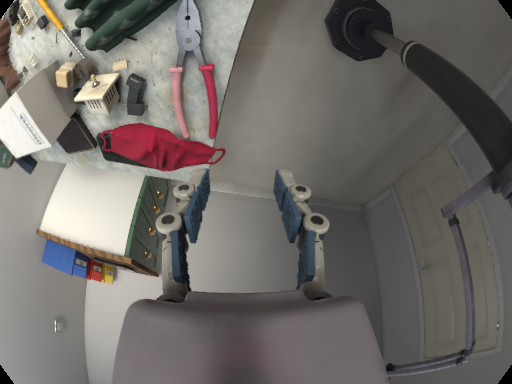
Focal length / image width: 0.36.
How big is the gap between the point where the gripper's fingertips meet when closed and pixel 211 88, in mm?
146

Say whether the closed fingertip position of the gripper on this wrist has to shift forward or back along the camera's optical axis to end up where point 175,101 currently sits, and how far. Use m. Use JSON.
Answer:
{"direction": "forward", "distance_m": 0.069}

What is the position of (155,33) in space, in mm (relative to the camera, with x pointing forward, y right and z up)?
(134, -114, 179)

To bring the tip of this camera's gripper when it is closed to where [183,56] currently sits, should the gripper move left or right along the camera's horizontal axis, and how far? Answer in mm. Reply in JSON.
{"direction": "left", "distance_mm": 71}

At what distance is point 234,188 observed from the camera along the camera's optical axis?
5.587ft

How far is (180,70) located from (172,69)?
1.0 cm

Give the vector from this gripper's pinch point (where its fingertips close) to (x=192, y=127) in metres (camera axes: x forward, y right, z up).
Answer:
(0.125, -0.088, 0.099)

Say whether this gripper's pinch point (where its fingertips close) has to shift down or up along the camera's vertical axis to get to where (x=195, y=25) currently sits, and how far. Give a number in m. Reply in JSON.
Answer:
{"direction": "up", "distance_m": 0.169}

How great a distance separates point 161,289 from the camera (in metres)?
1.087

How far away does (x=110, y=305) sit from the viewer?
87.1 cm

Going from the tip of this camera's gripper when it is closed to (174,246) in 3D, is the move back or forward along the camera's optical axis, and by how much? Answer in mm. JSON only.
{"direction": "back", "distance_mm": 62}

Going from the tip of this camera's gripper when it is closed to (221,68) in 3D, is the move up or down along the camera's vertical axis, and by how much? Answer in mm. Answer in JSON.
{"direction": "up", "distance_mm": 148}

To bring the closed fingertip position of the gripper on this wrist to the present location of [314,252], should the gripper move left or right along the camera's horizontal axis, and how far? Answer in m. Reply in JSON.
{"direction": "right", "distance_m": 0.037}

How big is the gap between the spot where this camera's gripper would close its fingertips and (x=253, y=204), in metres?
1.560

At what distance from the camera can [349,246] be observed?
179.2 cm

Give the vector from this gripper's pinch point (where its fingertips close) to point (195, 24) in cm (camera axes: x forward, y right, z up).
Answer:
(-1.2, -5.1, 17.0)

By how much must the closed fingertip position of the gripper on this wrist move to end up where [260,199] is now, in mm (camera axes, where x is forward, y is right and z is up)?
(1608, 53, -71)

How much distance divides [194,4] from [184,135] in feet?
0.618

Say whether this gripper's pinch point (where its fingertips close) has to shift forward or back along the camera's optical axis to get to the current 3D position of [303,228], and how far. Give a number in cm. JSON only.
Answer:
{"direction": "back", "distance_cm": 4.1}
